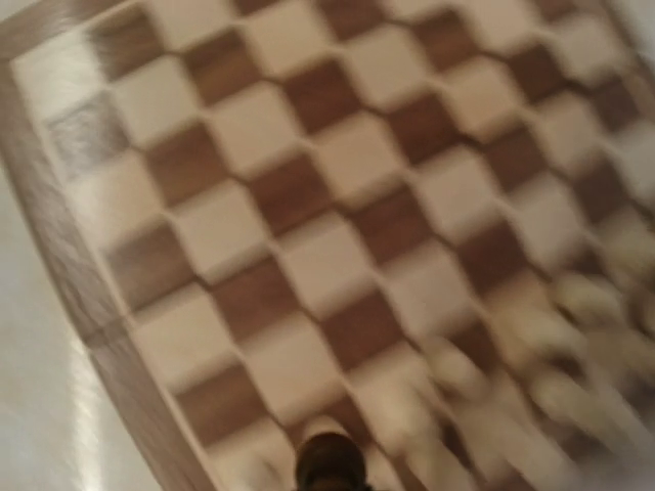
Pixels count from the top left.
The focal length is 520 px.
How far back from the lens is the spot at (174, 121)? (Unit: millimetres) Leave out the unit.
200

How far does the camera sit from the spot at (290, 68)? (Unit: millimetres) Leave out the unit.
206

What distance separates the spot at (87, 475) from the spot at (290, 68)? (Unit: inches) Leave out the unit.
7.8

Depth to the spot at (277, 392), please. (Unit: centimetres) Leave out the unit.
19.5

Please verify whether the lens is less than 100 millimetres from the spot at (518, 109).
no

